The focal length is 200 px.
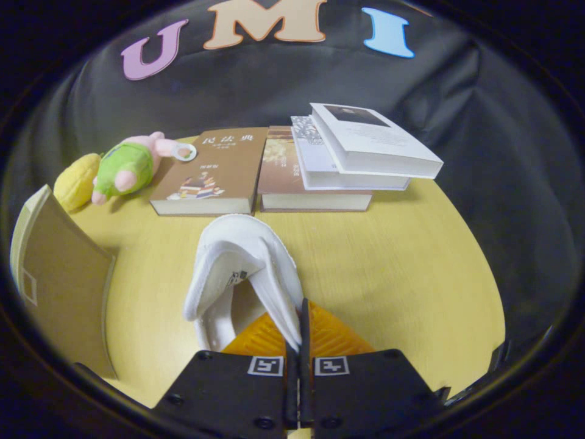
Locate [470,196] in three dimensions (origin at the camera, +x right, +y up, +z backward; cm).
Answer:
(63.5, 10.5, -50.1)

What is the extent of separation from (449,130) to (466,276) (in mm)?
598

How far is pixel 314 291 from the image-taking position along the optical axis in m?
0.21

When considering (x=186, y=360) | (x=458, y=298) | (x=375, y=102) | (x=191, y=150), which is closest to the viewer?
(x=186, y=360)

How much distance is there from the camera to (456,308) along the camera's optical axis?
18.2 centimetres

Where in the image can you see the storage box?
(62,280)

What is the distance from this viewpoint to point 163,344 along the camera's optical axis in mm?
146

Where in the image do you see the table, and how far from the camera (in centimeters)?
(394, 268), 23.6 centimeters

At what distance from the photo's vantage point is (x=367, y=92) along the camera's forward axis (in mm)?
483

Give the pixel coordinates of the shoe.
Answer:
(239, 268)

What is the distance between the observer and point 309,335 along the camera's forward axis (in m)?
0.09

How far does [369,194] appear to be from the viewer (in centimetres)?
28.1

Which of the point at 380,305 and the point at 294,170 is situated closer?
the point at 380,305

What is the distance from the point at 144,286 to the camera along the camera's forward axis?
198 millimetres

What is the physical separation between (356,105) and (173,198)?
1.989ft

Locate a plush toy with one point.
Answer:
(129, 166)

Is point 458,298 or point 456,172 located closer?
point 458,298

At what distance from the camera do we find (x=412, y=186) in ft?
1.25

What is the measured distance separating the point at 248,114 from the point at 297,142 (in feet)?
1.30

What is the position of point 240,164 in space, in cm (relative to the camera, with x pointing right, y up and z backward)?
(-8.9, 10.7, -32.2)

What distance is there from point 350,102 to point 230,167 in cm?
48.7
